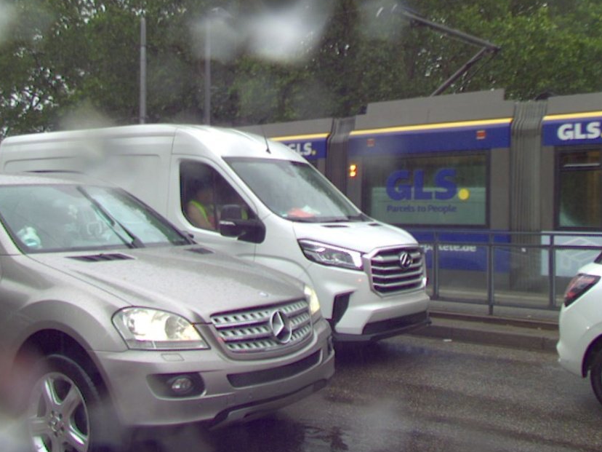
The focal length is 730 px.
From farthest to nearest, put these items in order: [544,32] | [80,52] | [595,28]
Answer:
[80,52]
[595,28]
[544,32]

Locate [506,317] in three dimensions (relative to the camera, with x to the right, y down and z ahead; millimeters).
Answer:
(2351, 1021, 8839)

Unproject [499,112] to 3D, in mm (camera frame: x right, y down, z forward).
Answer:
(3196, -1811, 12241)

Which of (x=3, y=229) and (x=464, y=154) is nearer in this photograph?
(x=3, y=229)

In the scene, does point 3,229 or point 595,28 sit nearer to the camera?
point 3,229

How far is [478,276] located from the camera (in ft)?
39.8

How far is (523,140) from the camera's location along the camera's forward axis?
38.4ft

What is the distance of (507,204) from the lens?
11923mm

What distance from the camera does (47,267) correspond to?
394 centimetres

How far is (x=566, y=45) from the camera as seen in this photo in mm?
31015

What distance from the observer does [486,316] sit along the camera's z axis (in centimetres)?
894

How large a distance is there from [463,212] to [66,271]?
30.4ft

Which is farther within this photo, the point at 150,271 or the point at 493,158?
the point at 493,158

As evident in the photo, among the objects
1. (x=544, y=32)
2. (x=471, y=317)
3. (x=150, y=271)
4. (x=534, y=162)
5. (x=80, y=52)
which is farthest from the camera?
(x=80, y=52)

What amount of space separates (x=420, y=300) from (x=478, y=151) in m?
5.50

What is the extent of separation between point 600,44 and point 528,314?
81.9ft

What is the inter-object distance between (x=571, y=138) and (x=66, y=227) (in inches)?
324

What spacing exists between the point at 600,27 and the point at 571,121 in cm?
2314

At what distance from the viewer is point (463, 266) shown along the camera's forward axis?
12.3 m

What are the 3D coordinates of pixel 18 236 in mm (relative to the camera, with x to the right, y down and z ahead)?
(-1687, 64, 4181)

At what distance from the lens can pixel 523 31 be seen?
31067mm

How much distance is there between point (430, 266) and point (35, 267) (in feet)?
15.2

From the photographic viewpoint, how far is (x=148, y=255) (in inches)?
166
